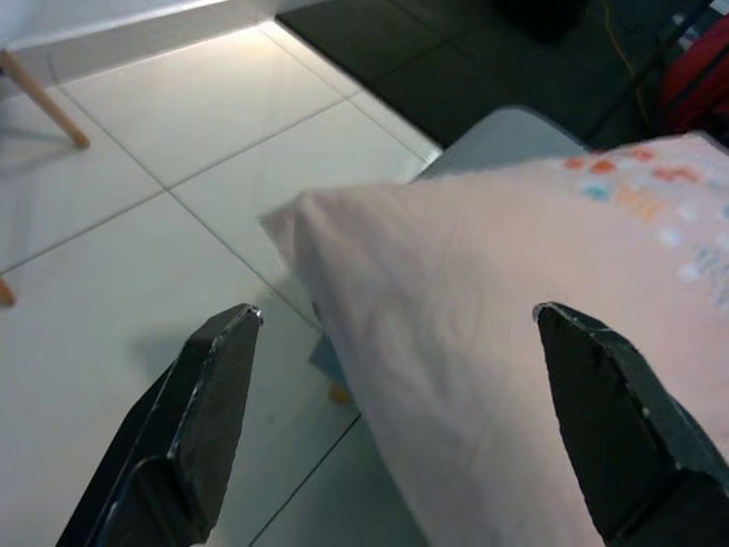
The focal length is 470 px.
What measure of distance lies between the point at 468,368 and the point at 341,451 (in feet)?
1.996

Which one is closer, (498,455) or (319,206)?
(498,455)

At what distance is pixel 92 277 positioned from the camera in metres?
0.827

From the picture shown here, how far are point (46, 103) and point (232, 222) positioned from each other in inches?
16.69

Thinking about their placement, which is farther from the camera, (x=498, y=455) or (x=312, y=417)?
(x=312, y=417)

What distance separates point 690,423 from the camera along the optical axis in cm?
7.1

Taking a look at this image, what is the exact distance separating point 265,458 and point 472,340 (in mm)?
603

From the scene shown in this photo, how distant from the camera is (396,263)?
33.9 cm

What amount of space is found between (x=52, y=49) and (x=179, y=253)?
1.621ft

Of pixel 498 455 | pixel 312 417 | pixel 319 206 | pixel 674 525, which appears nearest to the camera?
pixel 674 525

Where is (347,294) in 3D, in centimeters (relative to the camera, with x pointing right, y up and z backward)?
(-1.4, -1.8, -35.5)

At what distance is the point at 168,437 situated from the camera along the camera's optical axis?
69 millimetres

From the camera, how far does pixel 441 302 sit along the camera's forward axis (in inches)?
12.36

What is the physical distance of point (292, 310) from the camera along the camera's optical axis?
2.892 feet

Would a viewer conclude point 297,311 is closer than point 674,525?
No

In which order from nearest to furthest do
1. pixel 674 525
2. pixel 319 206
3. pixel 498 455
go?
pixel 674 525 < pixel 498 455 < pixel 319 206

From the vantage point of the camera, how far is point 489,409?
27.3 cm

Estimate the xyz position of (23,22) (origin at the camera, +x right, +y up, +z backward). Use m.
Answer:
(-0.631, 0.457, -0.871)

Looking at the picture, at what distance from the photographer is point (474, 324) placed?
29.9 cm

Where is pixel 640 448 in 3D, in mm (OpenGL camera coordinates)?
(43, -28, -73)

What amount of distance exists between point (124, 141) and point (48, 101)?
5.78 inches

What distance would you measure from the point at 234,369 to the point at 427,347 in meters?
0.227

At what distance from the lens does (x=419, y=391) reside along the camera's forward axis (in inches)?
12.05
